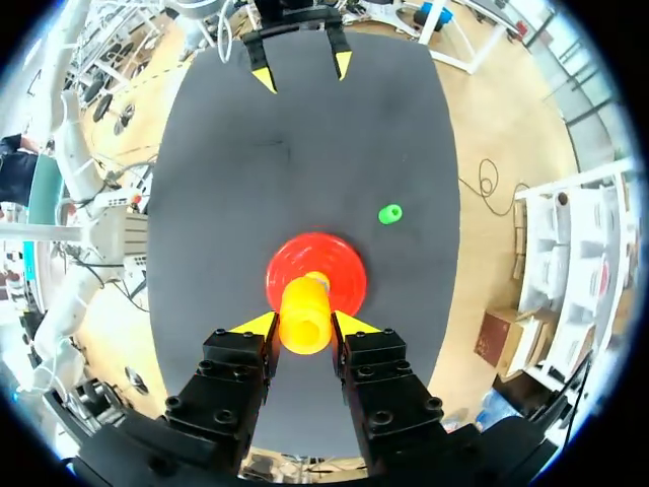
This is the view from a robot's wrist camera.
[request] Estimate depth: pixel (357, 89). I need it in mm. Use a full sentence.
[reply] Measured from the camera, pixel (357, 89) is 356 mm away.
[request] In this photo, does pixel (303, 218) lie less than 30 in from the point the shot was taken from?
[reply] yes
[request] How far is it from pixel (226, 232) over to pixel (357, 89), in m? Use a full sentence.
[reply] Measured point to point, pixel (226, 232) and pixel (357, 89) are 0.389 m apart.
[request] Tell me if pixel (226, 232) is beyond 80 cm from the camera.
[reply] no
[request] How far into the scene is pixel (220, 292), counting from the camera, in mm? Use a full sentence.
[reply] In camera coordinates, pixel (220, 292) has a depth of 387 mm.
